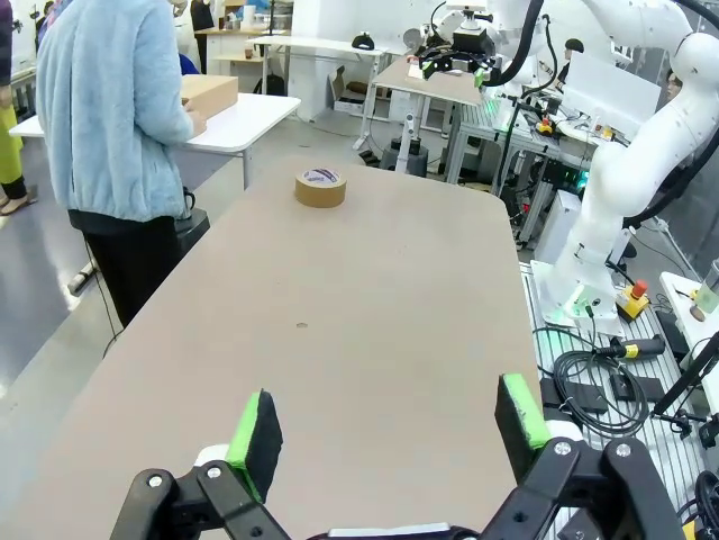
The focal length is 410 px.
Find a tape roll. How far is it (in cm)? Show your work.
Pixel: (320, 187)
Edges: (294, 187), (345, 187)
Size in pixels = 345 - 294 = 51 px
Real size ≈ 10.7 cm
Distance from the camera = focal length · real size / size in pixels = 410 · 10.7 / 51 = 86.0 cm
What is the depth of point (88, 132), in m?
0.653
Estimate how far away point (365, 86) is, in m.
4.816
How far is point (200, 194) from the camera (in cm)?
256.4
